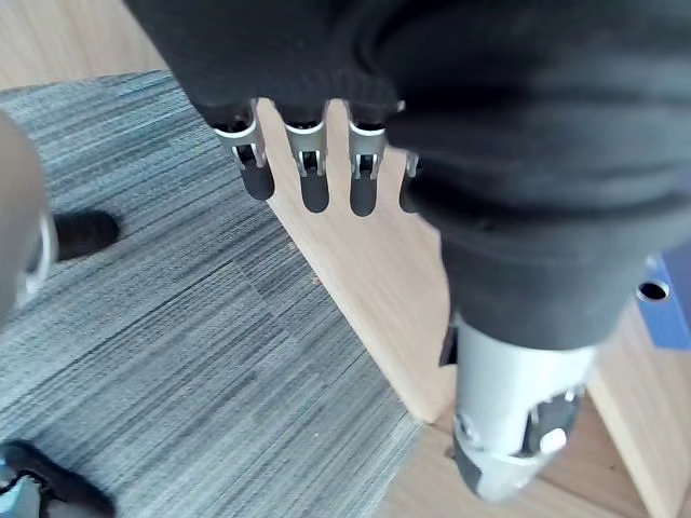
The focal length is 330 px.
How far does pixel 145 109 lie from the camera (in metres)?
0.548

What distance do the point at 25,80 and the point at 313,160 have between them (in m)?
0.536

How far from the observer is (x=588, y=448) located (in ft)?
1.540

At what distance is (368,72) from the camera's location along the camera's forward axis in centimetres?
5.7

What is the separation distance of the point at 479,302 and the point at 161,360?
1.944 ft

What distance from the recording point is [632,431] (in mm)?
338

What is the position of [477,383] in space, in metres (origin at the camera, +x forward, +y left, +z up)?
(0.062, -0.023, -0.022)

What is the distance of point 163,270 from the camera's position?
54.0cm

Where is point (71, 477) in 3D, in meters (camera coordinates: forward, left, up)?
(0.455, 0.399, -0.295)

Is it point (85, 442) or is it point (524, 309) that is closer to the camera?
point (524, 309)

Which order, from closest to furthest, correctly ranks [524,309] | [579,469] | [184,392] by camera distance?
[524,309] → [579,469] → [184,392]

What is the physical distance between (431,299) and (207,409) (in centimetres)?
47.6

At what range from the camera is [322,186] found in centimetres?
16.4

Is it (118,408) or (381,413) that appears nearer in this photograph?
(118,408)

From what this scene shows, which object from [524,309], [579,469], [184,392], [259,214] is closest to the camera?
[524,309]

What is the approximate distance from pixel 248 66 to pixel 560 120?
5.4cm

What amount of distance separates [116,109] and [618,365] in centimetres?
76.6

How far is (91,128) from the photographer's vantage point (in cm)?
51.0

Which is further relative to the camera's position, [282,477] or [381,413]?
[381,413]

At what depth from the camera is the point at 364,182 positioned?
6.41 inches

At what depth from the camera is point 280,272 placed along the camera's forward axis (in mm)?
633

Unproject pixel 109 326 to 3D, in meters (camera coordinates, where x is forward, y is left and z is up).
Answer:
(0.498, 0.374, -0.089)

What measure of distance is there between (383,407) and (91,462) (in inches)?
19.84
